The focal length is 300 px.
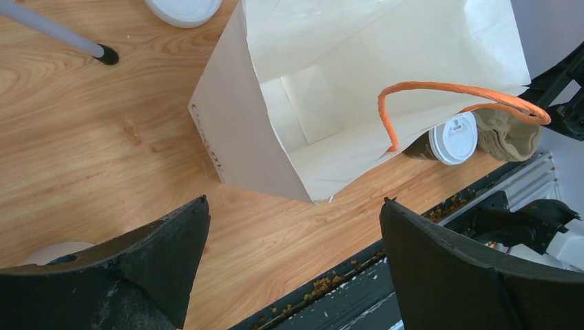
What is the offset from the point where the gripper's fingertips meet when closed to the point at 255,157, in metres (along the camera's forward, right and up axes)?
(0.059, -0.028, 0.025)

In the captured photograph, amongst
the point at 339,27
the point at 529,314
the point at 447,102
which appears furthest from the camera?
the point at 339,27

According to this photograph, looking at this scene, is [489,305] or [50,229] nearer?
[489,305]

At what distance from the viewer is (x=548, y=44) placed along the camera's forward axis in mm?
644

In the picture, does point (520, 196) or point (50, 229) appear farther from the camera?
point (520, 196)

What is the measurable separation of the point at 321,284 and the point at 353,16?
385 mm

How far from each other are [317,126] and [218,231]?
211mm

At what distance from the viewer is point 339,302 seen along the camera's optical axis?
1.551 feet

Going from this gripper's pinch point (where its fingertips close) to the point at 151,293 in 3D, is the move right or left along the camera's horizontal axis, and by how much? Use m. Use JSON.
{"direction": "left", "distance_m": 0.042}

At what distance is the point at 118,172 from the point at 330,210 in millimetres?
297

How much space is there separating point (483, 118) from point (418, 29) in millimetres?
327

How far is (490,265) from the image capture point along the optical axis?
7.1 cm

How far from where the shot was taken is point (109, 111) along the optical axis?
34.8 cm

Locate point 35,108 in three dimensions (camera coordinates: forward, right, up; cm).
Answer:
(31.9, -28.4, 6.5)

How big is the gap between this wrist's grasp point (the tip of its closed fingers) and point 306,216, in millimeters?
307

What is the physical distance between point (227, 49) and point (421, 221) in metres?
0.140

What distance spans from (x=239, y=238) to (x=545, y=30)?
0.771m

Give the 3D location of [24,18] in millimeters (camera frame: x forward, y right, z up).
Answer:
(232, -214, 118)

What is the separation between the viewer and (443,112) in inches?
9.74

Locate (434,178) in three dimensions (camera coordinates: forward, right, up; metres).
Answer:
(0.562, 0.260, -0.020)

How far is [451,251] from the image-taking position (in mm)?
83

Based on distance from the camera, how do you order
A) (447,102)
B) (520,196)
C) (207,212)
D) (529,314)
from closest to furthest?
(529,314)
(207,212)
(447,102)
(520,196)

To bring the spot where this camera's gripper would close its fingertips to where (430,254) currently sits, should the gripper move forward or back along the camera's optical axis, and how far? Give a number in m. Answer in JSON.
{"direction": "back", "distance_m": 0.055}

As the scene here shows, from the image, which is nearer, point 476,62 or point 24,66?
point 476,62

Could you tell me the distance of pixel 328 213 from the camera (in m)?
0.466

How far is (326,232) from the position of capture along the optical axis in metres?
0.465

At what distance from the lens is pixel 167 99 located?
1.227ft
